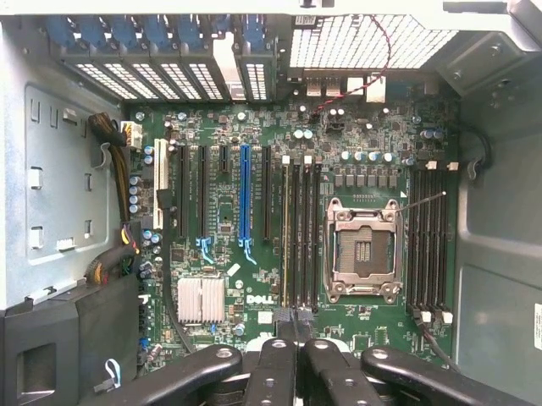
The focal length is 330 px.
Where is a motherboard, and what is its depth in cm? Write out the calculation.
Location: (292, 190)
Edges: (143, 234), (454, 226)
Size in pixels = sqrt((454 - 143)**2 + (234 - 226)**2) = 311 px
Physical size ~ 30.4 cm
Distance = focal length * physical size / size in pixels = 330 * 30.4 / 311 = 32.3 cm
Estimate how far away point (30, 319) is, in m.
0.20
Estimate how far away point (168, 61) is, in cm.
22.8
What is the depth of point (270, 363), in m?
0.10
